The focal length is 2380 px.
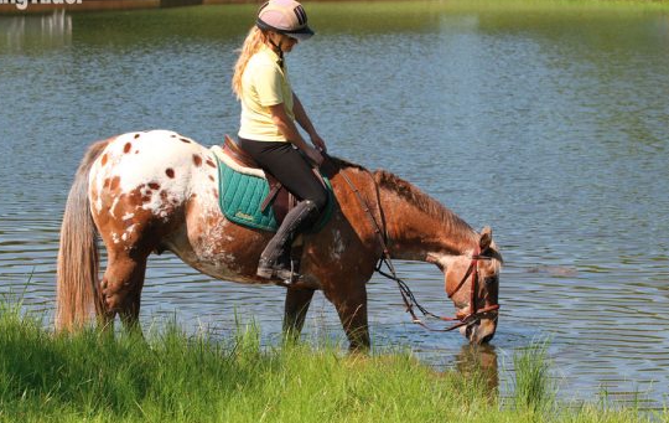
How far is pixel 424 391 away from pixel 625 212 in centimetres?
1414

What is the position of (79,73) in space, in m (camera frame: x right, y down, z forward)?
(-5.54, -2.99, 51.92)

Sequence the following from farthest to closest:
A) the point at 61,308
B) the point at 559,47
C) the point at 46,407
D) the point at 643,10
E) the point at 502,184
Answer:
the point at 643,10, the point at 559,47, the point at 502,184, the point at 61,308, the point at 46,407

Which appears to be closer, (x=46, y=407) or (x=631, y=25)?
(x=46, y=407)

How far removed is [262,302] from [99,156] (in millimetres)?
4749

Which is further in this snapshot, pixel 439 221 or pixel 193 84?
pixel 193 84

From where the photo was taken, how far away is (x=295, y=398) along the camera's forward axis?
499 inches

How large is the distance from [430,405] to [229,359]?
1.32m

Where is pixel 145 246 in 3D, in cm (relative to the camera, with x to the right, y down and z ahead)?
(-122, 22, 1542)

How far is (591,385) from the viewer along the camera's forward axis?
53.1 feet

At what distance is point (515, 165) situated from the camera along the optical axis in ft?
107

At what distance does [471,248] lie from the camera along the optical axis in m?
16.6

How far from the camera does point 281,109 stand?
598 inches

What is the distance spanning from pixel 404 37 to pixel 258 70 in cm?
5257

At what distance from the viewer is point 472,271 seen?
54.3ft

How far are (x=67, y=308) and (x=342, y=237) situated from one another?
191cm

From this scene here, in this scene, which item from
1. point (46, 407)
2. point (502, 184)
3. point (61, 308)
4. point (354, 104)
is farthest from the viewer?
point (354, 104)

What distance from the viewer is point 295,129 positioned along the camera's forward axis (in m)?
15.4

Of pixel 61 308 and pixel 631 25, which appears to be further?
pixel 631 25

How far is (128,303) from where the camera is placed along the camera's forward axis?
15527 mm

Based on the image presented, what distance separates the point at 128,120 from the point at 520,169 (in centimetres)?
990

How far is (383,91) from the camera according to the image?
4734 centimetres

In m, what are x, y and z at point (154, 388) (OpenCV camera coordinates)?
(-0.95, 0.94, 12.62)
